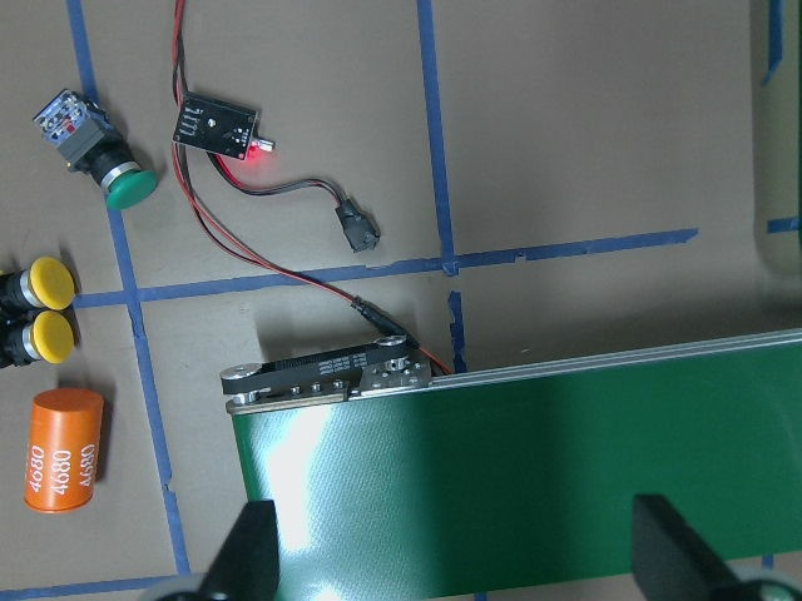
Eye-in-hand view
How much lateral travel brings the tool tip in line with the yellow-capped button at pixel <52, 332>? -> 26.9 cm to the left.
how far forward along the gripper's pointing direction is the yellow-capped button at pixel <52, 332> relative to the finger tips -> 25.9 cm.
